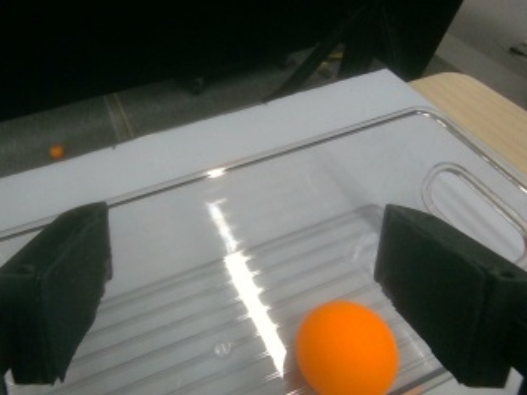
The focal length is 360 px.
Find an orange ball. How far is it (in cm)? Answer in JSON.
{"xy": [348, 346], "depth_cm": 13.6}
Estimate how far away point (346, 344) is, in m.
0.137
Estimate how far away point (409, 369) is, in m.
0.164
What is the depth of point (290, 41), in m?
1.262
